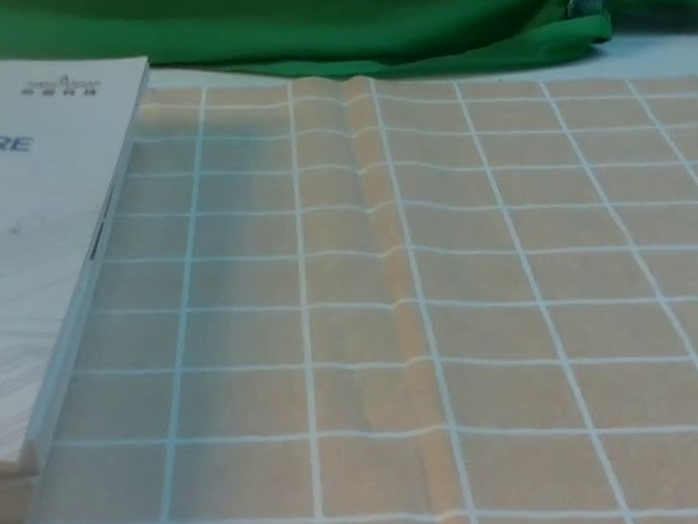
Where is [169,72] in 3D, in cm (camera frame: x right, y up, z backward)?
(-9.8, 10.4, -60.9)

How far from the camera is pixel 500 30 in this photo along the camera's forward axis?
61.4cm

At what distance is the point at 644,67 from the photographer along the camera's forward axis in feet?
1.987

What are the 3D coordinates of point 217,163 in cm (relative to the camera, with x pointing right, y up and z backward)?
(-6.2, 4.6, -51.6)

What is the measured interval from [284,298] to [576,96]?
0.760ft

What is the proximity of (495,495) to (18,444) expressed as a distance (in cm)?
14.0

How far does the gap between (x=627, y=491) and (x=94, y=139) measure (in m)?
0.250

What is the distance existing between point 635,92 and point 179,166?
0.239 metres

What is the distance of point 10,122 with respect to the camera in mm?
461

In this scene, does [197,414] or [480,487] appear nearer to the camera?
[480,487]

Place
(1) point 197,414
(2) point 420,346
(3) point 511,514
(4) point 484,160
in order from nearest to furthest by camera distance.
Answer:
(3) point 511,514 < (1) point 197,414 < (2) point 420,346 < (4) point 484,160

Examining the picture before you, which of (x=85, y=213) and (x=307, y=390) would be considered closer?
(x=307, y=390)

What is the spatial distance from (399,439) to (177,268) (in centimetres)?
13.6

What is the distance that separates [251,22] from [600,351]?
307mm

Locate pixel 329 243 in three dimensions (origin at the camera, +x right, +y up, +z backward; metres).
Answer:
(-0.008, 0.007, -0.454)

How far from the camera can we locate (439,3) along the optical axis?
60.6 cm

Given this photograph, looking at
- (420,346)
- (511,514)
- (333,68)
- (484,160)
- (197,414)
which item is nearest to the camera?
(511,514)

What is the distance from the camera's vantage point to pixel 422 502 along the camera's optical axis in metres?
0.327

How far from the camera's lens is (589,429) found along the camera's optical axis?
1.161 feet

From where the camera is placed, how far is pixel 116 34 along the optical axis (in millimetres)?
603

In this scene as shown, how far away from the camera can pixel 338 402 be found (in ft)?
1.204

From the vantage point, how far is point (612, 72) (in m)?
0.600

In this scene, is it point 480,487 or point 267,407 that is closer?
point 480,487
